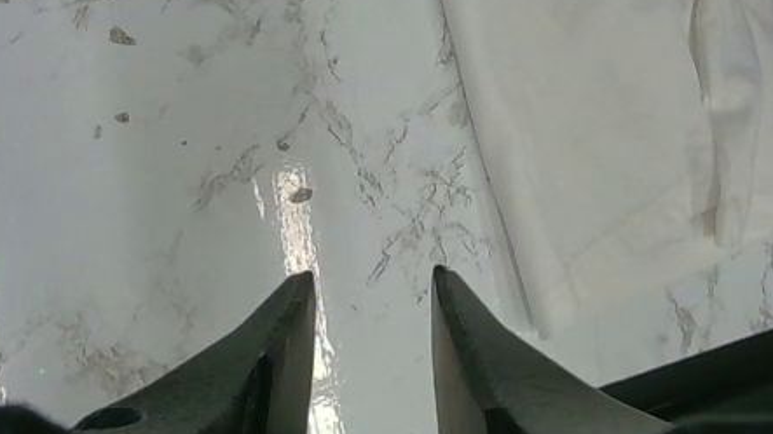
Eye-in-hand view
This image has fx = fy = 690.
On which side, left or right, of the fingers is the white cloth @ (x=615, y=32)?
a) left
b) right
b

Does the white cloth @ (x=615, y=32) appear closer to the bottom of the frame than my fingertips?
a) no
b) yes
a

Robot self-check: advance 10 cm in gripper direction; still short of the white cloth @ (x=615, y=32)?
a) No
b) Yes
b

